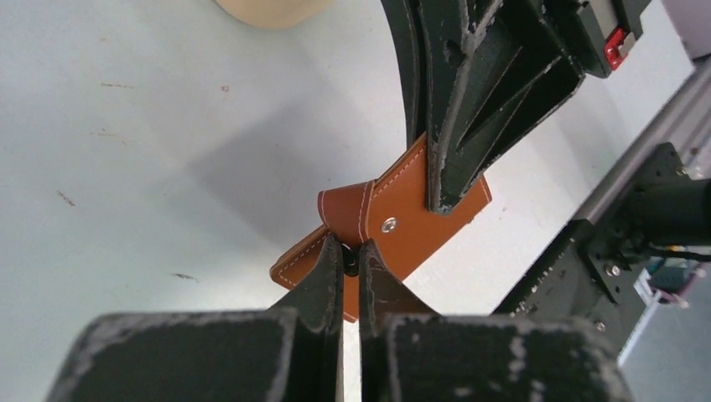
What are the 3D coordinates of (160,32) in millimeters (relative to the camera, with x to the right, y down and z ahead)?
(-117, -101, 212)

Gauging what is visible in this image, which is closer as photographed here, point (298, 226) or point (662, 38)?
point (298, 226)

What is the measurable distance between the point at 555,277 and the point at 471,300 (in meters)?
0.094

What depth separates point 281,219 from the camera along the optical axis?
0.753ft

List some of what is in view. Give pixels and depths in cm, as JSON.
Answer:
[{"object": "holder", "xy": [418, 228], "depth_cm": 17.2}]

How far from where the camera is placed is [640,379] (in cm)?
34.9

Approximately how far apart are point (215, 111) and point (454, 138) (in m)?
0.150

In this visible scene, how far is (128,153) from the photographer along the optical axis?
0.654 feet

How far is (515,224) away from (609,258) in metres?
0.112

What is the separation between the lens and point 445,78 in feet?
0.397

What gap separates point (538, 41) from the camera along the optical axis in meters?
0.124

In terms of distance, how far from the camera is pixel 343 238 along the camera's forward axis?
137 millimetres

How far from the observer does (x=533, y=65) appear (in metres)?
0.131

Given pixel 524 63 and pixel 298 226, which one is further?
pixel 298 226

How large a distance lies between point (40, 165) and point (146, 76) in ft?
0.234

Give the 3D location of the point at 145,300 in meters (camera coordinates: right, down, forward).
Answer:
(-0.116, 0.054, 0.195)

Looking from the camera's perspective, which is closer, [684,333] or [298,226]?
[298,226]

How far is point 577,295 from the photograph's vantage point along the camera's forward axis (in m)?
0.326
